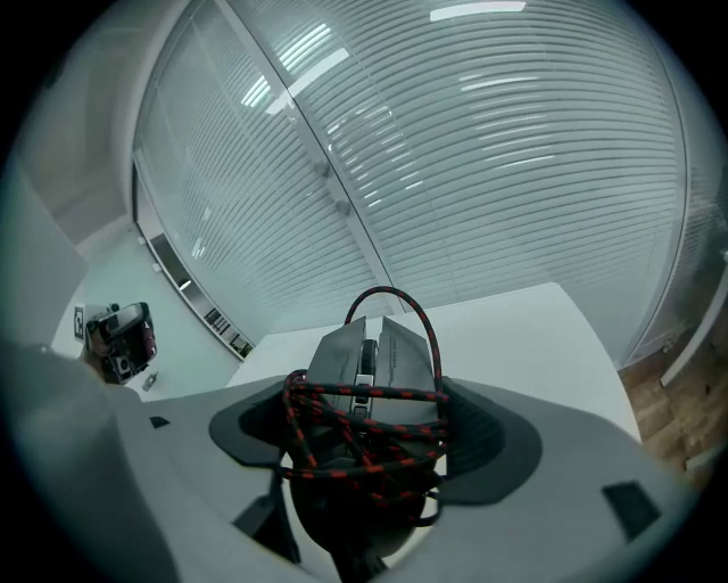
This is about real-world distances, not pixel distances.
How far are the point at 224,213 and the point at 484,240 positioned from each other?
82.1cm

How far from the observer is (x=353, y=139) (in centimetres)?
29.3

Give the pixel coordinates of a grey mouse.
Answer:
[370, 363]

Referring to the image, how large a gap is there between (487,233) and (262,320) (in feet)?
3.274

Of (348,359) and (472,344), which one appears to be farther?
(472,344)

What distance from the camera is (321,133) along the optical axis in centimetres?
29.2

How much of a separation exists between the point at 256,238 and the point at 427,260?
0.550 meters

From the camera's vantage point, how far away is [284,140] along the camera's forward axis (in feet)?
1.049

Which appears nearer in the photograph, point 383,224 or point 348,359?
point 348,359

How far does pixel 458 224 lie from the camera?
1.109ft

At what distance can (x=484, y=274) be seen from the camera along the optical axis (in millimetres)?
384

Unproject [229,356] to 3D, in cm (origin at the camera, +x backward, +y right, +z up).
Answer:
(-191.3, -186.5, -91.7)

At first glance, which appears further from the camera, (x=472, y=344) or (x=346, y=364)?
(x=472, y=344)

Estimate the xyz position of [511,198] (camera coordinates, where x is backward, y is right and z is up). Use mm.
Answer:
(-267, 306, 191)

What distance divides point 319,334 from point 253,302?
414 millimetres

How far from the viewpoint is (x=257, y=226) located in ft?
1.604

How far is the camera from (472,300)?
1.286ft

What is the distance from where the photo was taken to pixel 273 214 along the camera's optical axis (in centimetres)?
45.3
